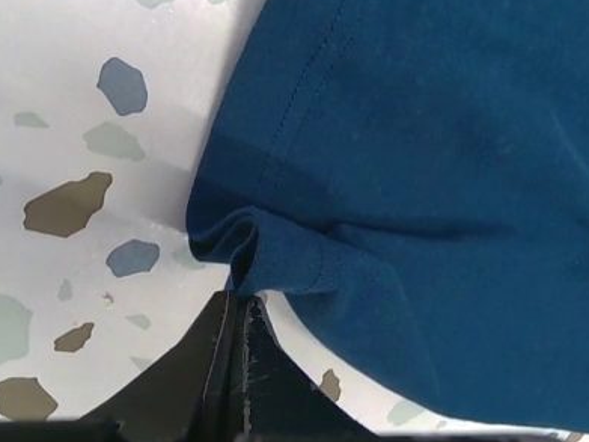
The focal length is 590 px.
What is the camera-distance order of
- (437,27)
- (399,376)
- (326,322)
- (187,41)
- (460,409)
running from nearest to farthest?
(187,41), (437,27), (326,322), (399,376), (460,409)

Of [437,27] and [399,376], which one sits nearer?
[437,27]

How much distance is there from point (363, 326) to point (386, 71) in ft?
0.290

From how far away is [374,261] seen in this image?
0.203m

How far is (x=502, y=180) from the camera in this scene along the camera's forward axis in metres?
0.213

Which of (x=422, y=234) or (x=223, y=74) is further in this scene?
(x=422, y=234)

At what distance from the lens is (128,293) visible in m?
0.179

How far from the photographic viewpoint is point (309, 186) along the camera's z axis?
0.187 meters

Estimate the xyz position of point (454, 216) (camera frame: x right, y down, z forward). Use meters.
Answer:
(0.057, -0.002, 0.212)

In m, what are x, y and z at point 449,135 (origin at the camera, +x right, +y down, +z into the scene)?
(0.052, -0.029, 0.198)

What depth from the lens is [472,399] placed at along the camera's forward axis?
0.256m

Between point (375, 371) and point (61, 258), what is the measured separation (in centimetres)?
12.4

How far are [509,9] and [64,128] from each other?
0.143 metres

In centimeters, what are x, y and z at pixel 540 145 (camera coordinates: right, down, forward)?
(8.7, -2.7, 21.0)

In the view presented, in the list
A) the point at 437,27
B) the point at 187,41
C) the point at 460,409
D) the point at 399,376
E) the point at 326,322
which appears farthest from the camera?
the point at 460,409

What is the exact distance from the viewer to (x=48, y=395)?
18.2cm

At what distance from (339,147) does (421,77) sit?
0.110ft

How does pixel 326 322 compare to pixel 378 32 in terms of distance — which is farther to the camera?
pixel 326 322

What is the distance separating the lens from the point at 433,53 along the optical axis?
0.183 metres

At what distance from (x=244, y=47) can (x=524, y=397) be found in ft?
0.665

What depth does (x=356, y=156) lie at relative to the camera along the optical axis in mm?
189

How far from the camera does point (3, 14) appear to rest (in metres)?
0.136

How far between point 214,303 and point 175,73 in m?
0.065
